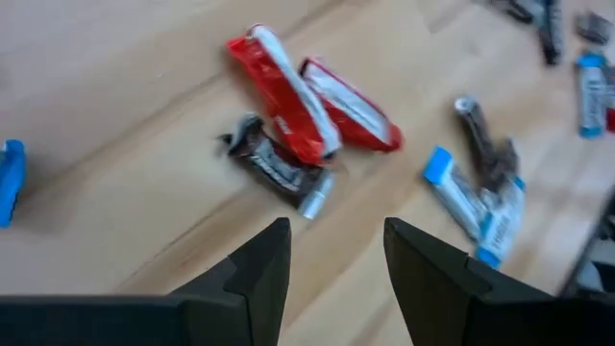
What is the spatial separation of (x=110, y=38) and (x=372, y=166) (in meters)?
0.163

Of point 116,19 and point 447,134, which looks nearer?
point 116,19

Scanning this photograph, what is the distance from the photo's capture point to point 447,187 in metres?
0.237

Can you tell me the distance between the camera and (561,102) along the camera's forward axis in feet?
1.126

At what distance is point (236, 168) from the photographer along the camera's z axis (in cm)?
17.0

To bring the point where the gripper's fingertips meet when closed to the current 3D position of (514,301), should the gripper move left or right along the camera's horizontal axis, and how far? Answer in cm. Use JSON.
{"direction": "right", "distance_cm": 2.5}

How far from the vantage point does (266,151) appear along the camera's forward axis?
175 mm

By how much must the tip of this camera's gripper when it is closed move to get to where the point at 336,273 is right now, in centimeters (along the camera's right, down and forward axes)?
(0.7, 4.4, 9.3)

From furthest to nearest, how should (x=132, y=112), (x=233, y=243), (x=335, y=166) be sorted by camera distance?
1. (x=335, y=166)
2. (x=233, y=243)
3. (x=132, y=112)

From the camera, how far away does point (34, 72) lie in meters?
0.128

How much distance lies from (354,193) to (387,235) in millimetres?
107

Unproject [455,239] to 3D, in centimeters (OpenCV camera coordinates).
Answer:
(12.1, 5.3, 25.8)

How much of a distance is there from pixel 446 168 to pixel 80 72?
0.233 m

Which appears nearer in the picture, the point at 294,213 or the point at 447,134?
the point at 294,213

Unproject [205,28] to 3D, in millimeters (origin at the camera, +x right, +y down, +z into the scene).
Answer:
(-55, -77, 161)

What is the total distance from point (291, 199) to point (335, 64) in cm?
9.1

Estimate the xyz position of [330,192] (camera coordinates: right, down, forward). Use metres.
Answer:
(0.013, 0.011, 0.199)

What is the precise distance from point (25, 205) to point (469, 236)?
292mm

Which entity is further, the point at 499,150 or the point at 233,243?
the point at 499,150

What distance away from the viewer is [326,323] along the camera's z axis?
19.9 centimetres

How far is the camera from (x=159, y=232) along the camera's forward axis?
0.152 meters

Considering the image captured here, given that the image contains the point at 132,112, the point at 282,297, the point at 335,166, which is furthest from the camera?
the point at 335,166

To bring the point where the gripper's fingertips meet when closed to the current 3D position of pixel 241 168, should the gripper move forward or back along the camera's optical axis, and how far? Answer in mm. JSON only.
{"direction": "forward", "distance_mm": 62}

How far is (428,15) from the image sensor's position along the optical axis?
0.786 feet

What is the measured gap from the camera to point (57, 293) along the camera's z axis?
13.3cm

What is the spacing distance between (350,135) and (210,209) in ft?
0.307

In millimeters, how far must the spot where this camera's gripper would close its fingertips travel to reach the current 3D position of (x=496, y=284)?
55
